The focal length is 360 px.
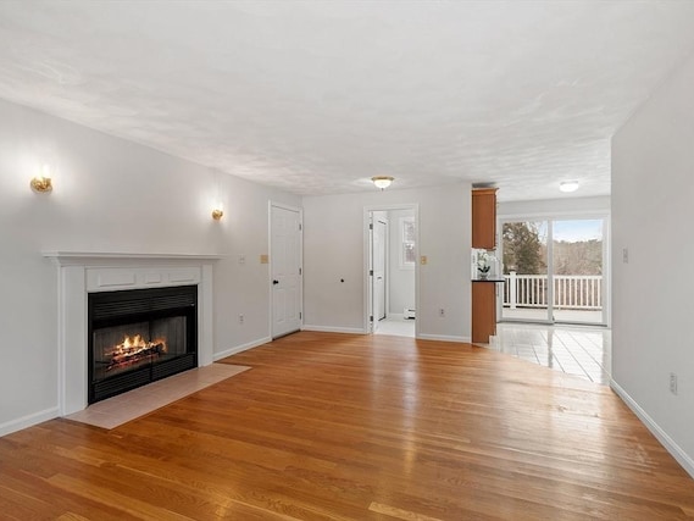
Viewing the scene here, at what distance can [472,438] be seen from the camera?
8.33ft

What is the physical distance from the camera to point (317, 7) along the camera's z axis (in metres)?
1.72

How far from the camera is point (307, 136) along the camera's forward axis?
348 cm

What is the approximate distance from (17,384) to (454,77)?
12.7ft

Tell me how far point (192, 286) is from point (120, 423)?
1.73 metres

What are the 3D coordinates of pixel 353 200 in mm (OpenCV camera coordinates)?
(122, -1037, 6283)

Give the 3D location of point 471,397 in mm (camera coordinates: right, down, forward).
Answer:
(1160, 1266, 3306)

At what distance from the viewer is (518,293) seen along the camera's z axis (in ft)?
24.8

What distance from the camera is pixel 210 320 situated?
455 centimetres

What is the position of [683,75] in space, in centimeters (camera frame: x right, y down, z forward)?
(203, -111, 208)

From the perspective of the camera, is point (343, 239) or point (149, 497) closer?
point (149, 497)

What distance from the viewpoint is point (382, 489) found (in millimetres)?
1997

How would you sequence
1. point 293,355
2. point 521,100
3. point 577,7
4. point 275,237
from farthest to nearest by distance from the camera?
point 275,237, point 293,355, point 521,100, point 577,7

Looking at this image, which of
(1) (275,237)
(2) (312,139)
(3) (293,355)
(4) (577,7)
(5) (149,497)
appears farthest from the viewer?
(1) (275,237)

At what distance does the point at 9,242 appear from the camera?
112 inches

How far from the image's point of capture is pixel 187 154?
414cm

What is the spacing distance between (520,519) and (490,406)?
141 centimetres

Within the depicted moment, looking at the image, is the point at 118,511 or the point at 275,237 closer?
the point at 118,511

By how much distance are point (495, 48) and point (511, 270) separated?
250 inches

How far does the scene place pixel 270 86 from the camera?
251cm

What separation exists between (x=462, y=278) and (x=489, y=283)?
41 cm

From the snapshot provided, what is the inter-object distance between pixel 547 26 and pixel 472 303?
14.0 feet

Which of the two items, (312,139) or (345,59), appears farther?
(312,139)
